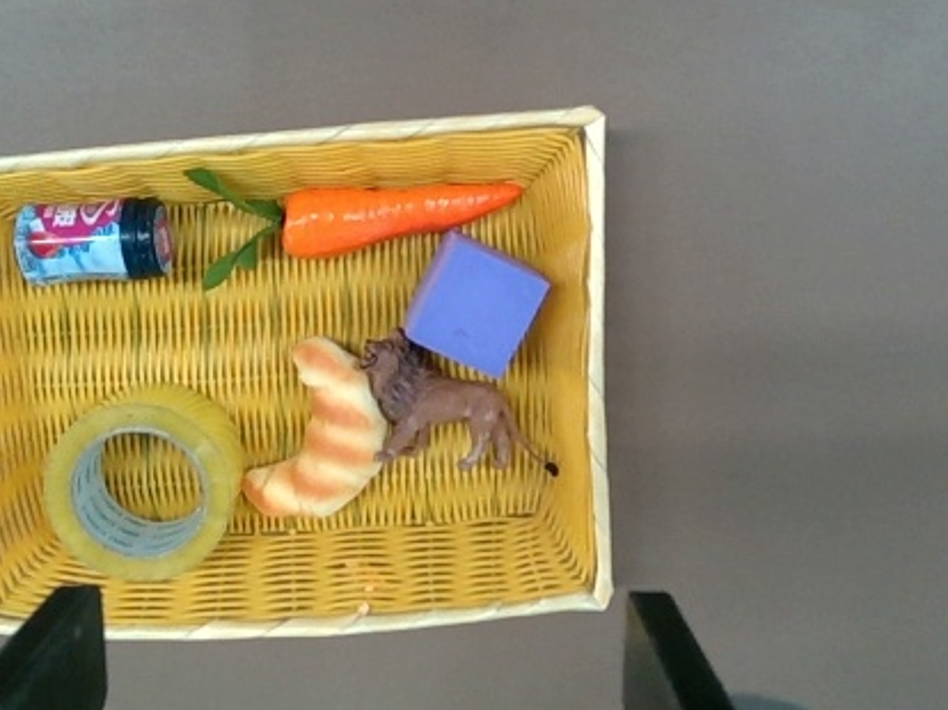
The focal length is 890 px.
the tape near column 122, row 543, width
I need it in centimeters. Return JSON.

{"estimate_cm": 12}

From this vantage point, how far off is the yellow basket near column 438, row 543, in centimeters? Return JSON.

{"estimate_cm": 57}

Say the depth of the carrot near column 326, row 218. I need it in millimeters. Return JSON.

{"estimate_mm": 517}

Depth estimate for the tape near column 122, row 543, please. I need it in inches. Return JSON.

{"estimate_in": 21}

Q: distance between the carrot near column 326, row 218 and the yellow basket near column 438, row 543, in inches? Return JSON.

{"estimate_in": 9}

